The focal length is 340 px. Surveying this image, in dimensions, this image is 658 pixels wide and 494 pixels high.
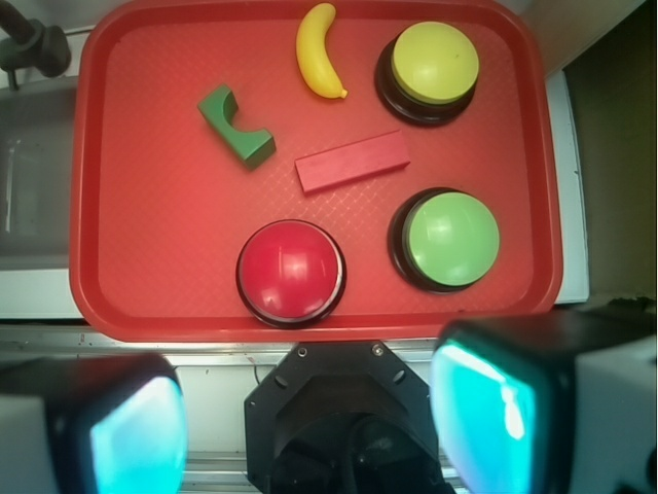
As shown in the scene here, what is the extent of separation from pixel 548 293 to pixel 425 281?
113 mm

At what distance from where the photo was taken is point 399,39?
0.26m

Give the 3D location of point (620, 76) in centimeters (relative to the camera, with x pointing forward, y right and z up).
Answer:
(25.1, 26.0, 14.7)

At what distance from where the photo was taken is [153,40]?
29.2cm

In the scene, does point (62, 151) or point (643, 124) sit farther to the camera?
point (62, 151)

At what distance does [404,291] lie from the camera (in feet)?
0.95

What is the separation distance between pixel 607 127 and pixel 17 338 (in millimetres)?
555

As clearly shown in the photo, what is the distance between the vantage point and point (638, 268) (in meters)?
0.25

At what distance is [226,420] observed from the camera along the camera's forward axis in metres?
0.28

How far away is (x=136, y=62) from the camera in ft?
0.95

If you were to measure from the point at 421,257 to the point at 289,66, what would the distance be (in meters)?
0.20

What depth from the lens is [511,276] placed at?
29.0 centimetres

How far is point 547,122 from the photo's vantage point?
0.28 m

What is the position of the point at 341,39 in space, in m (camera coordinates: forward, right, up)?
(0.297, 0.026, 0.191)

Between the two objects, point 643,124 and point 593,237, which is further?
point 593,237

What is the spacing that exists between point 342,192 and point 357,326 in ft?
0.37

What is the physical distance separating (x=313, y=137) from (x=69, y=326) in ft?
0.88

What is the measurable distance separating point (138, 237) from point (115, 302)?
0.190 ft

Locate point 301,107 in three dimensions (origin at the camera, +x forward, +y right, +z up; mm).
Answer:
(293, -9, 126)

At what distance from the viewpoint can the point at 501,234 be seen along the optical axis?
0.29 m
